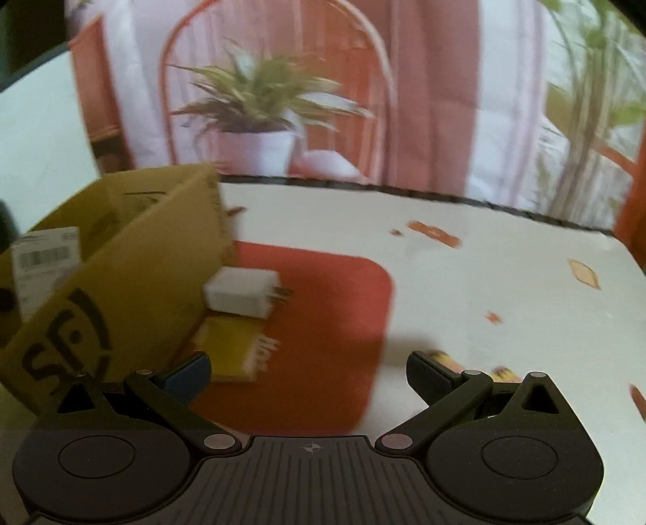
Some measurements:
The distance between the lens and the surface at <476, 101> is 285 millimeters.
The distance between the lens and the surface at <447, 290> is 233 millimeters.
The distance between the lens and the surface at <221, 267> is 235 millimeters.
The distance between the lens and the surface at <414, 53> is 274 millimeters.
The distance between the lens and the surface at <232, 395> is 178 millimeters.
The distance between the lens and the surface at <531, 137> is 281 millimeters.
